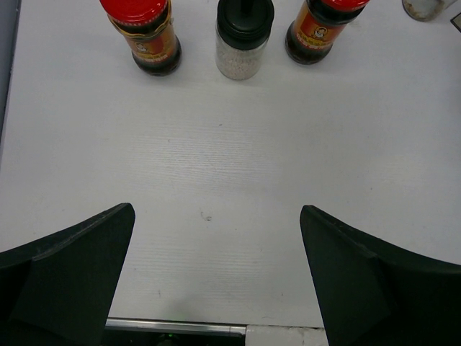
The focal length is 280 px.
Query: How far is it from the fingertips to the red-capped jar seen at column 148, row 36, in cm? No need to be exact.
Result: approx. 23cm
